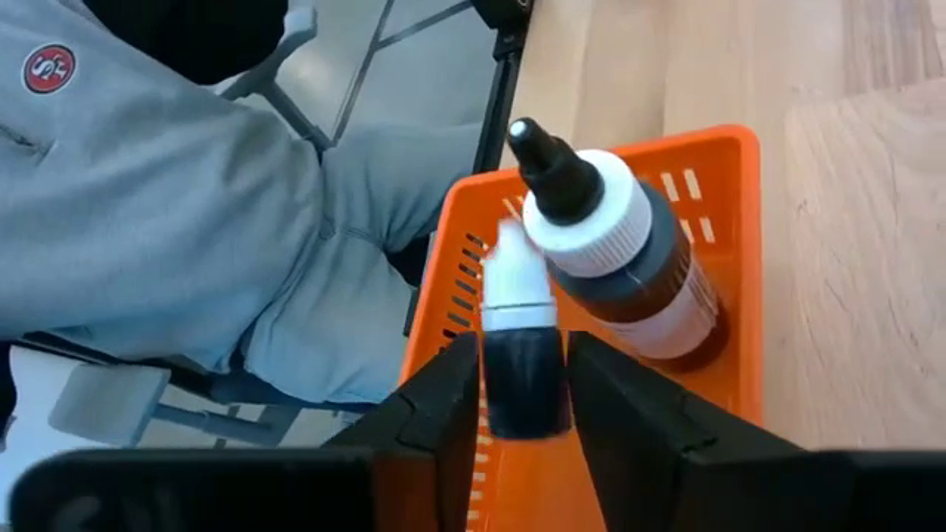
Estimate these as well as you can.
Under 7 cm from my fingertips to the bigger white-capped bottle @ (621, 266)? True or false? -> true
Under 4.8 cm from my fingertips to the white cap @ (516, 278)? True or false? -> true
